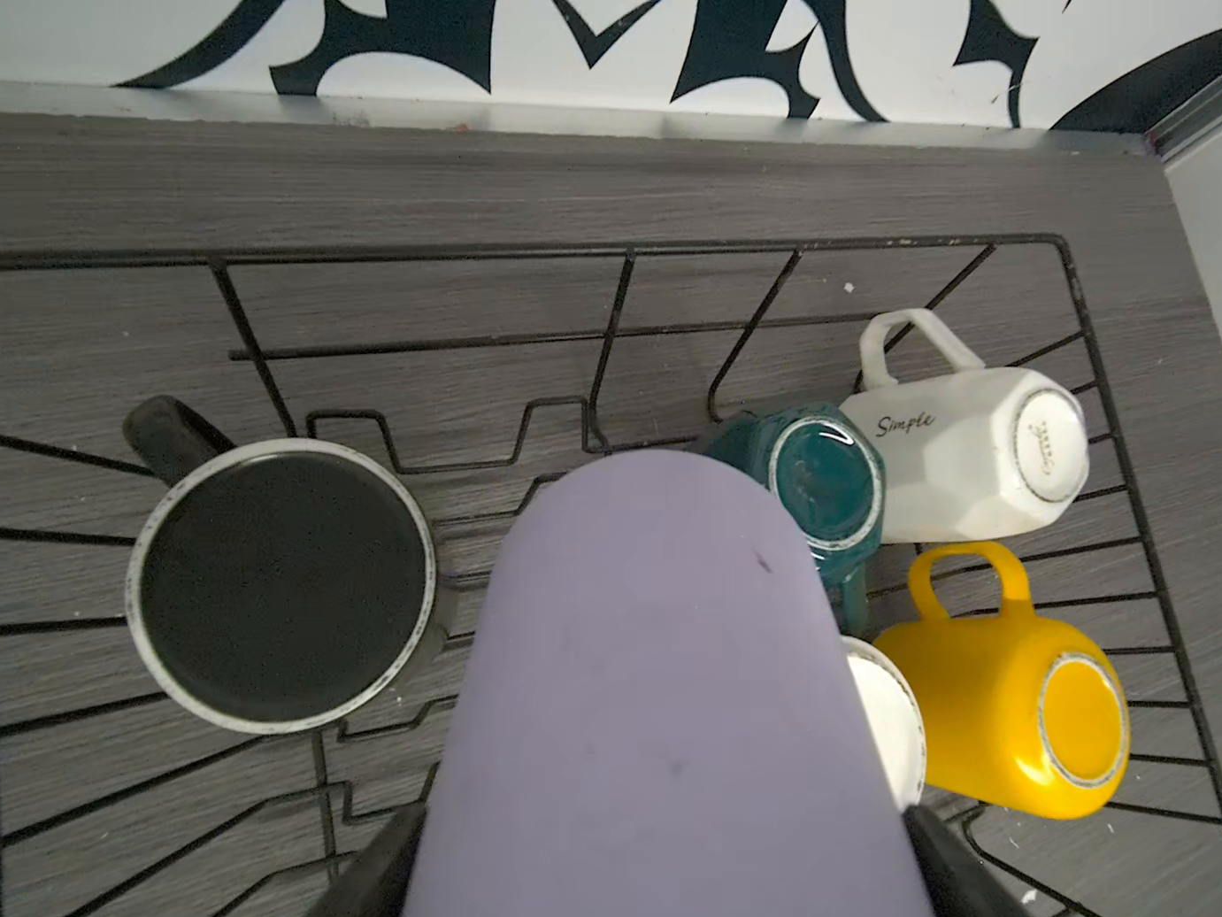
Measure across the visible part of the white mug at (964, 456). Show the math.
Actual span ≈ 9.0 cm
Endpoints: (959, 339), (969, 540)
Span in the image = sqrt((969 - 959)^2 + (540 - 339)^2) = 201 px
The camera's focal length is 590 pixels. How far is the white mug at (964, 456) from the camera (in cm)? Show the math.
Distance from the camera = focal length * actual span / span in the image = 590 * 9.0 / 201 = 26.4 cm
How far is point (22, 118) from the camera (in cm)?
28.3
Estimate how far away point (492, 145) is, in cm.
35.8
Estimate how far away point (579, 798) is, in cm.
6.8
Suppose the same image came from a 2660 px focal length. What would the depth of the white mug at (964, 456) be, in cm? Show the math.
Distance from the camera = focal length * actual span / span in the image = 2660 * 9.0 / 201 = 119.1 cm
